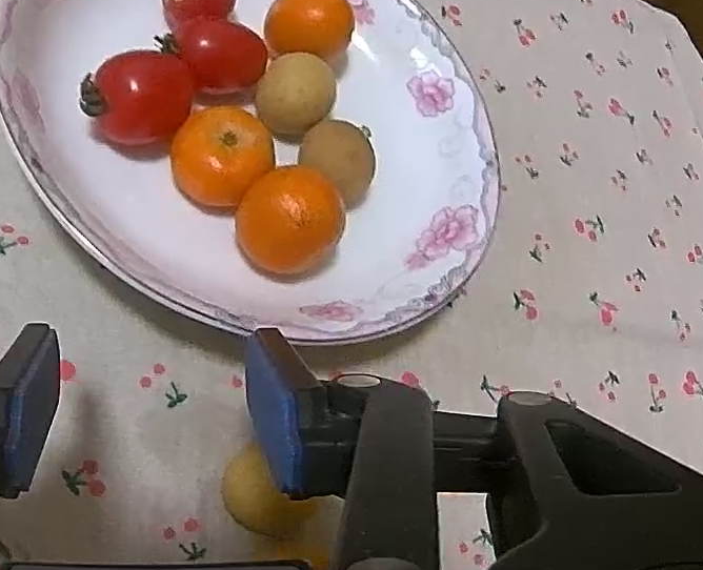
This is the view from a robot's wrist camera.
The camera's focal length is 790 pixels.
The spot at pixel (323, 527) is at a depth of 0.236m.
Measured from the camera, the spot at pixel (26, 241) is 0.221m away.
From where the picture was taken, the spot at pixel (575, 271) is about 0.336m away.
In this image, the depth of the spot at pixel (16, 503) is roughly 0.193m.
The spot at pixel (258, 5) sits 0.299m from the camera.
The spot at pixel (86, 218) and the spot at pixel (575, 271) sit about 0.213m from each other.
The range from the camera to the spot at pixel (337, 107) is 0.301m.
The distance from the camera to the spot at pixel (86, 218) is 0.212m.
